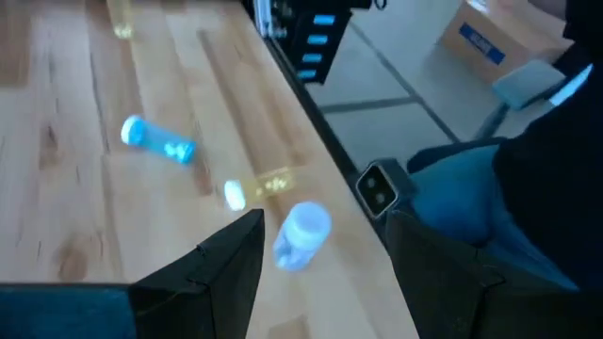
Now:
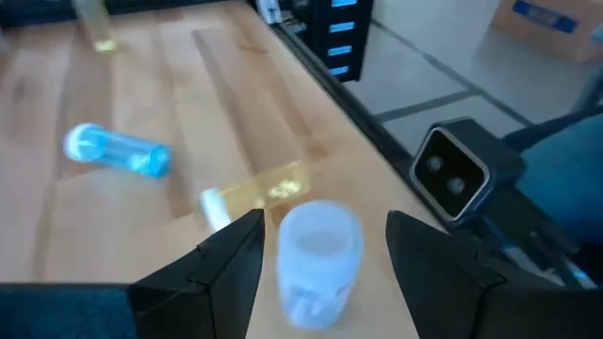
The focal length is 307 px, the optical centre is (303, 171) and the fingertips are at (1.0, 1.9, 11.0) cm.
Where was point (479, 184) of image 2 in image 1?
[391, 200]
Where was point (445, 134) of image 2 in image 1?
[379, 167]
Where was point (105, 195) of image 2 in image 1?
[147, 172]
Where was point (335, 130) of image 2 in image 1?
[309, 144]
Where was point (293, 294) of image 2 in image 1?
[280, 251]
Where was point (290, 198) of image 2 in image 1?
[280, 191]
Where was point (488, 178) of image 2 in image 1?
[397, 197]
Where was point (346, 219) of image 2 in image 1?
[323, 214]
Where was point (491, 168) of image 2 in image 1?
[400, 192]
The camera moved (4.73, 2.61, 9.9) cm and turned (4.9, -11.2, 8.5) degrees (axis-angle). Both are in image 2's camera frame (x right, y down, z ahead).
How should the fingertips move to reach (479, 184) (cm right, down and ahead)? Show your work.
Same point in image 1: (391, 200)
Lens distortion: small
Without the rotation = (391, 200) rotated by (-4.9, 11.2, -8.5) degrees = (468, 211)
Parallax in y = 211 - 184 = 27 px
Pixels from centre = 211 - 171 = 40 px
Depth = (focal length * move down - pixels from centre * move ahead) / parallax = (307 * 2.61 - 40 * 9.9) / 27 = (801.27 - 396) / 27 = 405.27 / 27 = 15.0 cm
Right of the camera = (x - centre x) * depth / focal length = (479 - 303) * 15.0 / 307 = 8.6 cm
Down from the camera = (y - centre y) * depth / focal length = (184 - 171) * 15.0 / 307 = 0.6 cm
From the fingertips = (right, down, depth) - fingertips = (8.6, 0.6, 15.0) - (1.0, 1.9, 11.0) = (7.6, -1.3, 4.0) cm
Would closing now pinch that exact spot? no
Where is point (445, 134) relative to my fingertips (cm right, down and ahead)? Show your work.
Same point in image 1: (379, 167)
Lens distortion: small
Without the rotation = (379, 167) rotated by (-4.9, 11.2, -8.5) degrees = (447, 177)
Parallax in y = 177 - 134 = 43 px
Pixels from centre = 177 - 171 = 6 px
Depth = (focal length * move down - pixels from centre * move ahead) / parallax = (307 * 2.61 - 6 * 9.9) / 43 = (801.27 - 59.4) / 43 = 741.87 / 43 = 17.3 cm
Right of the camera = (x - centre x) * depth / focal length = (445 - 303) * 17.3 / 307 = 8.0 cm
Down from the camera = (y - centre y) * depth / focal length = (134 - 171) * 17.3 / 307 = -2.1 cm
From the fingertips = (right, down, depth) - fingertips = (8.0, -2.1, 17.3) - (1.0, 1.9, 11.0) = (7.0, -4.0, 6.3) cm
Would closing now pinch that exact spot? no
